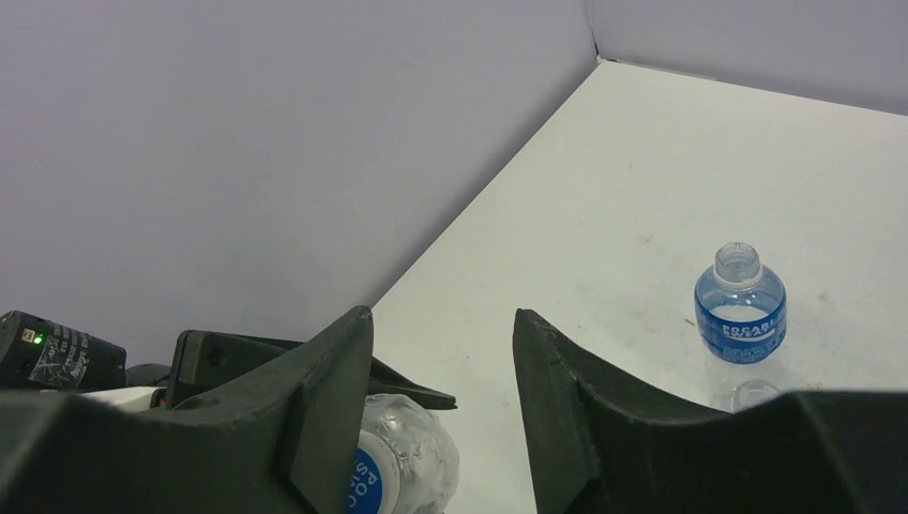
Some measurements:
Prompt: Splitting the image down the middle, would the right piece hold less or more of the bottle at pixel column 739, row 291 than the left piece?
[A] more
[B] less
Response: A

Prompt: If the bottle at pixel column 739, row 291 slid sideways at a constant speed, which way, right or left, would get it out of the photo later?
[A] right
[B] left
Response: B

